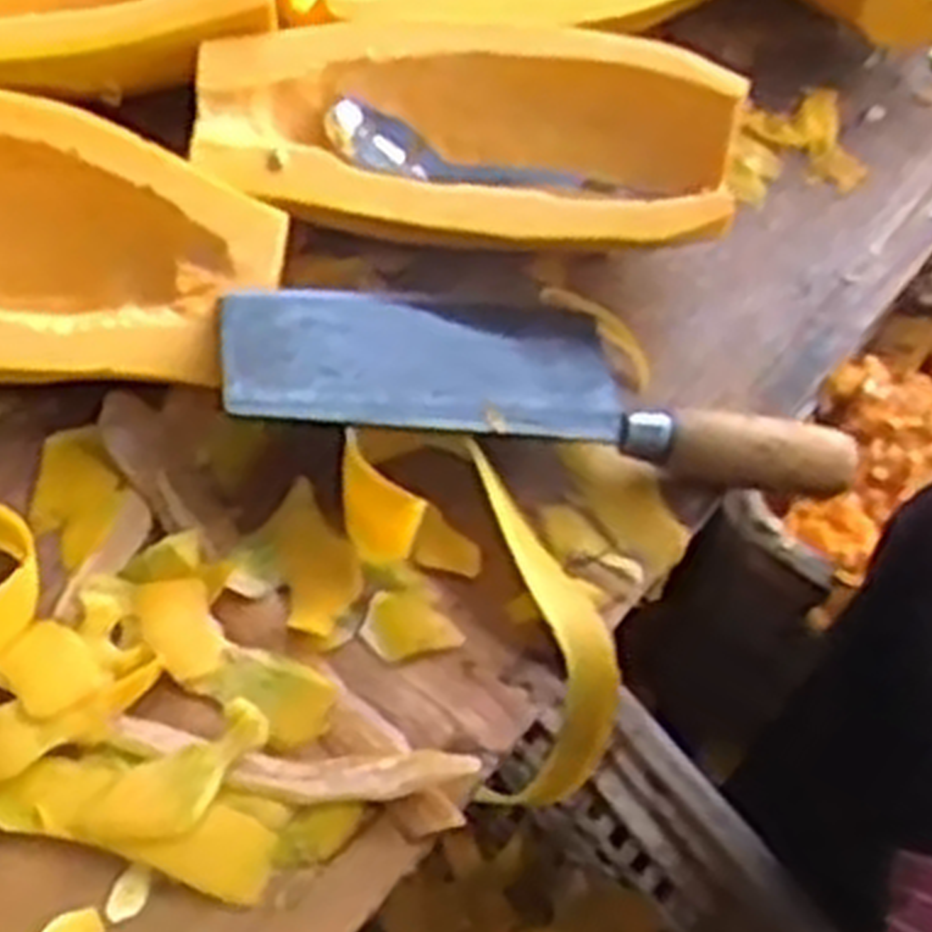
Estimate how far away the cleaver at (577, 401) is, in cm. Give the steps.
Edges: (218, 353), (859, 450)
Actual span ≈ 27.7 cm
Span in the image = sqrt((859 - 218)^2 + (450 - 353)^2) = 648 px
Focal length ≈ 1480 px
Distance from the camera = focal length * actual span / span in the image = 1480 * 27.7 / 648 = 63.3 cm
